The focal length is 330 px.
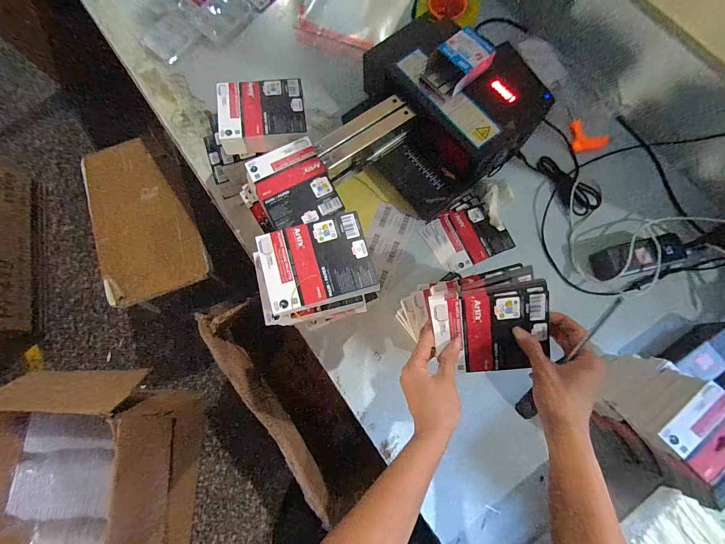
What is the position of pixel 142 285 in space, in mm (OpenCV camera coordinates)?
(-531, 33, 800)

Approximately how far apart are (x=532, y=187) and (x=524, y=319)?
365 mm

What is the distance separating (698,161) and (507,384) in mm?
529

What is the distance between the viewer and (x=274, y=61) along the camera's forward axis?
72.2 centimetres

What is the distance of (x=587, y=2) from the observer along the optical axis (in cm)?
59.9

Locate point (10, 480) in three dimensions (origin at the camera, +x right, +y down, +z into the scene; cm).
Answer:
(-90.8, 54.0, 85.5)

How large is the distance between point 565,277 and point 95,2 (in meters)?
1.160

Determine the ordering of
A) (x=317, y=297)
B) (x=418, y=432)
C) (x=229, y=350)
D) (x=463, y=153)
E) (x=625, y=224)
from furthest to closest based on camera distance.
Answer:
1. (x=229, y=350)
2. (x=625, y=224)
3. (x=463, y=153)
4. (x=317, y=297)
5. (x=418, y=432)

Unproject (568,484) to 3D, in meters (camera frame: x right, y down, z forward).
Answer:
(0.189, 0.194, 0.302)

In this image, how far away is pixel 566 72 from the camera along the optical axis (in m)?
0.668

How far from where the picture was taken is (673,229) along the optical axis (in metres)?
0.621

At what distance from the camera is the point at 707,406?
39.8 cm

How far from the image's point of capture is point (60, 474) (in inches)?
34.94

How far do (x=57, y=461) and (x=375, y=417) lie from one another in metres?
0.919

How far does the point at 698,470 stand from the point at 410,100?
638 millimetres

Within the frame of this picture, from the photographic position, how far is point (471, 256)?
0.603m

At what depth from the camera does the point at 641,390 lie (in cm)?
45.6

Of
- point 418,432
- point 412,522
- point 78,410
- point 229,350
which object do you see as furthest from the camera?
point 78,410

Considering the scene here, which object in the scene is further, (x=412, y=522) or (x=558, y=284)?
(x=558, y=284)

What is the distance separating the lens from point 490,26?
72.9 cm

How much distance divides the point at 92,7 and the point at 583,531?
1236 mm

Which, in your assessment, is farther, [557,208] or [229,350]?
[229,350]
